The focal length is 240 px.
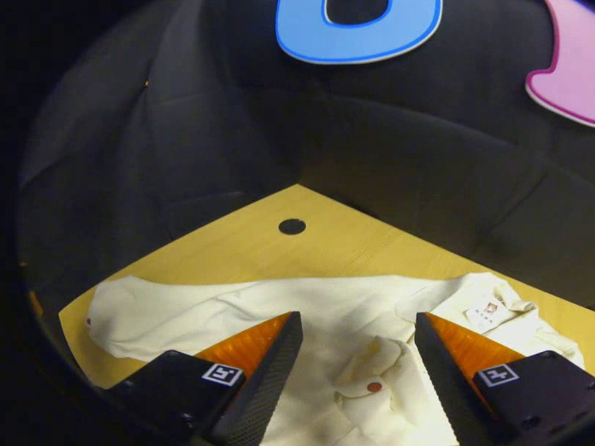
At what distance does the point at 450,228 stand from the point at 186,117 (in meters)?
0.581

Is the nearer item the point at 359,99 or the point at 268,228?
the point at 359,99

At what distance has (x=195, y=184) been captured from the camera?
1.807ft

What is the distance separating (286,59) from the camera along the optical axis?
329 mm

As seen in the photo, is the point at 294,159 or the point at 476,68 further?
the point at 294,159

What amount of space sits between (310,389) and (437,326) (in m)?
0.187

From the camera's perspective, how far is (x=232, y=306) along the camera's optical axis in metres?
0.318

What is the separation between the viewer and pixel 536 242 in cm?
21.5

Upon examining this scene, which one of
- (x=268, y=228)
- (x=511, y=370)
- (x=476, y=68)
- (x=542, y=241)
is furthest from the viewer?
(x=268, y=228)

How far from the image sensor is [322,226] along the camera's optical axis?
0.462 meters

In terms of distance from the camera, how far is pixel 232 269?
1.335ft

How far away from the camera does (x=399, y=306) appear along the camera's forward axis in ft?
0.930

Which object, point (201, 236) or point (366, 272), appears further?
point (201, 236)

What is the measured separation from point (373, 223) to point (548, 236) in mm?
327

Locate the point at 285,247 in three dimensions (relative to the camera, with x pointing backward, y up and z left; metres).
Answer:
(-0.434, -0.050, 0.023)

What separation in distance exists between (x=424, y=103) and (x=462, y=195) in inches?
6.53

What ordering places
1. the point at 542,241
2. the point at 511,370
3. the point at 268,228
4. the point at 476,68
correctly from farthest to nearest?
the point at 268,228
the point at 542,241
the point at 476,68
the point at 511,370

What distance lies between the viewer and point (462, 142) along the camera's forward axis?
0.774 feet

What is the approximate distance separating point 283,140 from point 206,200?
0.273 meters

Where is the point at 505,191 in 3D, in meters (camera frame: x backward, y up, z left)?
(-0.223, 0.052, -0.277)

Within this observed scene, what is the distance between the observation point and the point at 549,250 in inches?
7.82

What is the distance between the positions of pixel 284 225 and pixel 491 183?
38.6cm

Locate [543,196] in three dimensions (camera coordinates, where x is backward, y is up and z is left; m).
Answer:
(-0.178, 0.042, -0.314)
